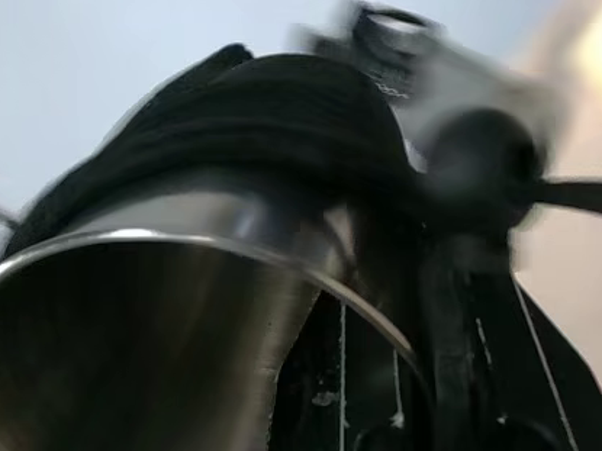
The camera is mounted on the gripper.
the metal cup at (131,390) depth estimate = 10.1cm.
distance from camera to point (93,192) = 7.3cm.
point (199,443) / the metal cup at (131,390) distance = 1.5cm.
